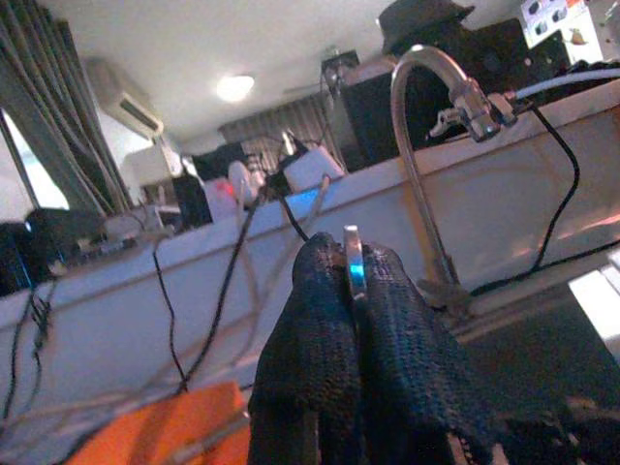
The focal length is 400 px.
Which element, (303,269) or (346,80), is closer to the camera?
(303,269)

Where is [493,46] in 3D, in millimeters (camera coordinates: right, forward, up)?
(285, 597, 297)

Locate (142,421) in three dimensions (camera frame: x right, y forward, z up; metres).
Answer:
(-0.191, 0.446, -0.210)

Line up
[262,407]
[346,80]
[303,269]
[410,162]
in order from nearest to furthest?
[262,407] < [303,269] < [410,162] < [346,80]

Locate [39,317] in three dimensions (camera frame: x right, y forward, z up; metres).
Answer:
(-0.351, 0.504, -0.103)

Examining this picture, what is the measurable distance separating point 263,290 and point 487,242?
0.343 m

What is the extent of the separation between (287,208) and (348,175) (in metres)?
0.098

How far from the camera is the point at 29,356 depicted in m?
0.536

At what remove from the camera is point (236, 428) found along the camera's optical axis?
33.5cm

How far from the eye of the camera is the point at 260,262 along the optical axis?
0.556 meters

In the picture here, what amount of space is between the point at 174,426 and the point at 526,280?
511 mm

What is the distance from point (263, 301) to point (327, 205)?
16.6 cm

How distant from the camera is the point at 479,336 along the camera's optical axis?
19.43 inches

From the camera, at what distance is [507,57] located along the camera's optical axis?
1.960 ft

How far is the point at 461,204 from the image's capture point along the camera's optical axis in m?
0.575

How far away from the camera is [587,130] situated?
0.571m

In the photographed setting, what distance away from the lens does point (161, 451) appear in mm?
417

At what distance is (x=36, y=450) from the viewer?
20.73 inches

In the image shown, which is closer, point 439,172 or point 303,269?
point 303,269

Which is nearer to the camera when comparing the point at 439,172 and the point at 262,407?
the point at 262,407

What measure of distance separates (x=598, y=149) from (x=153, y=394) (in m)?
0.734

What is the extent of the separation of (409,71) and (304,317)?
1.442 feet

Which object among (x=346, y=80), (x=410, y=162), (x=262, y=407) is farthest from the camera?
(x=346, y=80)
